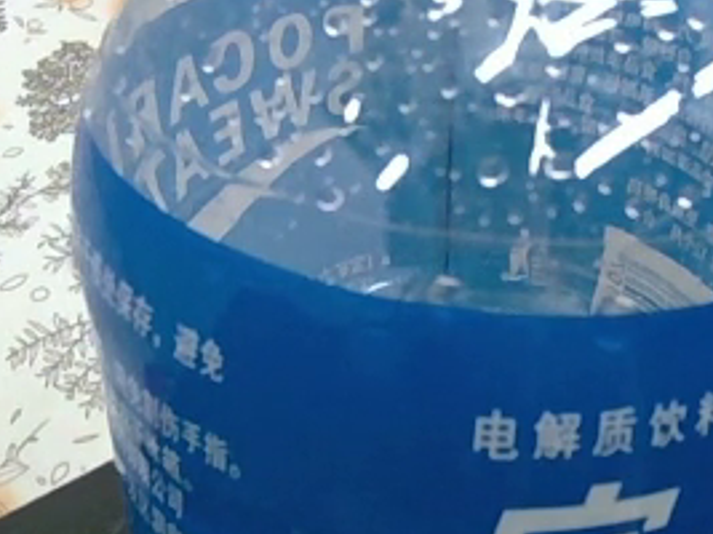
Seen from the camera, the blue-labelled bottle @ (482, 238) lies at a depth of 6.0 centimeters.
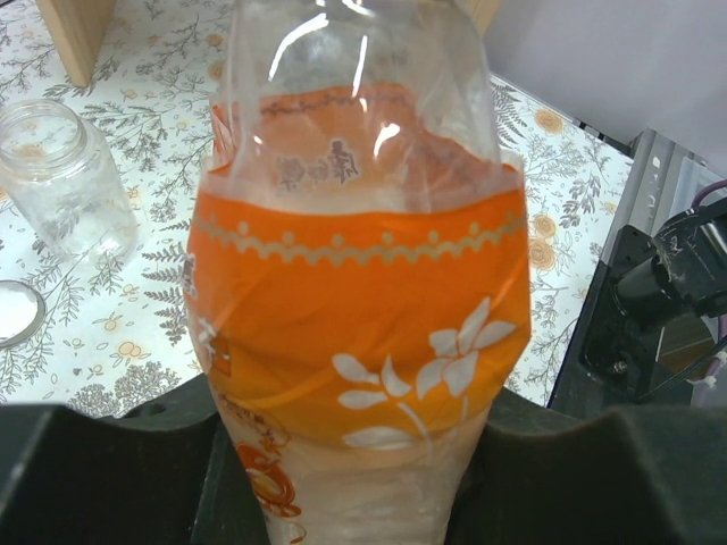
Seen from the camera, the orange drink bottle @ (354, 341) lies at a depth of 6.1 centimeters.
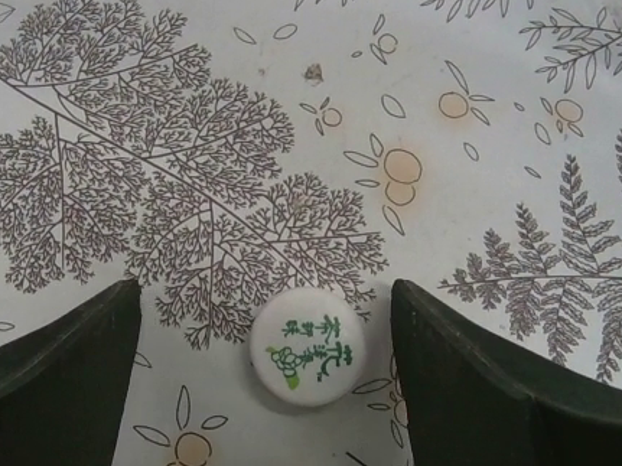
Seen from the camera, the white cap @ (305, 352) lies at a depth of 14.2 centimeters.
